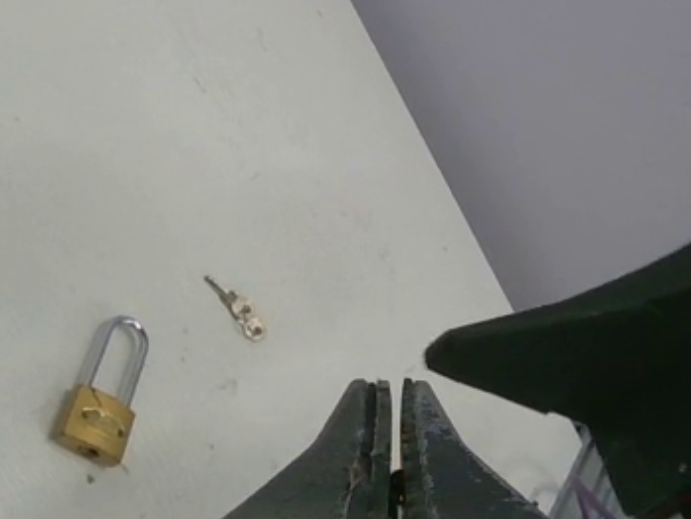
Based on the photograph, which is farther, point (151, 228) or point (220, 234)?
point (220, 234)

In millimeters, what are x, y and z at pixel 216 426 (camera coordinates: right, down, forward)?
(-66, 87, 403)

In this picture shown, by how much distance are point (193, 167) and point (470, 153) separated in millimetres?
377

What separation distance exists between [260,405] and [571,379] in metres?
0.232

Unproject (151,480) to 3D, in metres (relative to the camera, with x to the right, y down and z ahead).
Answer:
(-0.089, 0.102, 0.359)

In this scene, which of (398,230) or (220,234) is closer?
(220,234)

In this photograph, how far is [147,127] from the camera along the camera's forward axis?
0.461 metres

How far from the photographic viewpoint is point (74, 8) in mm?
457

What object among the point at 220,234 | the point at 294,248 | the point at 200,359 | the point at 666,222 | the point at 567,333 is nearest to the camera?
the point at 567,333

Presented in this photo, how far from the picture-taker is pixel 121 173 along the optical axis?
0.430m

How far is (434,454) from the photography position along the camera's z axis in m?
0.101

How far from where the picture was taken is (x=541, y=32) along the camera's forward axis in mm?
727

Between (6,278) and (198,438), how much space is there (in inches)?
4.65

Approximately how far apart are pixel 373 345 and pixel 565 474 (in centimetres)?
27.2

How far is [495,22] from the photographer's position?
744 millimetres

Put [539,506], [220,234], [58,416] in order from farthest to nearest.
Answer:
[539,506] → [220,234] → [58,416]

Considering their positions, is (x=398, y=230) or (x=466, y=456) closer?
(x=466, y=456)

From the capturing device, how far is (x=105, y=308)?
38.2cm

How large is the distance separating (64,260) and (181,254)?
2.91 inches

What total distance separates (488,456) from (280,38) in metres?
0.367

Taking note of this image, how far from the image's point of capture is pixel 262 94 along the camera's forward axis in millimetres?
573

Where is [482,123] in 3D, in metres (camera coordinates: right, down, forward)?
(0.136, -0.134, 0.770)

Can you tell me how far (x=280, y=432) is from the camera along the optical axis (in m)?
0.437
